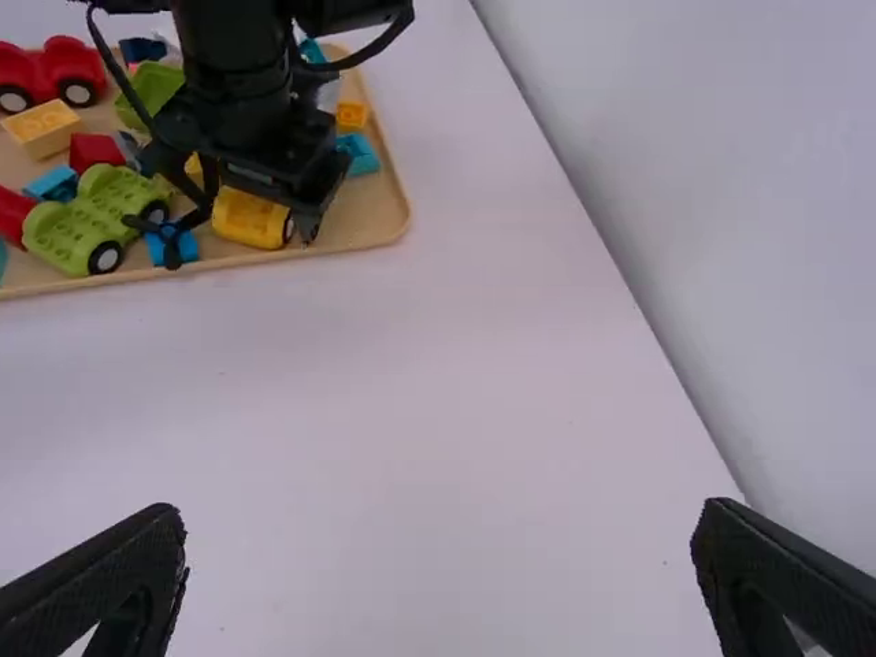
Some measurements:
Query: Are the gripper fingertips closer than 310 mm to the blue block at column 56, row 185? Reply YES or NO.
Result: NO
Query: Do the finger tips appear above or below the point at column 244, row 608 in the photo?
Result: above
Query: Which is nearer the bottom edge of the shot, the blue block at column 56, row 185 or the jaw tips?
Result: the jaw tips
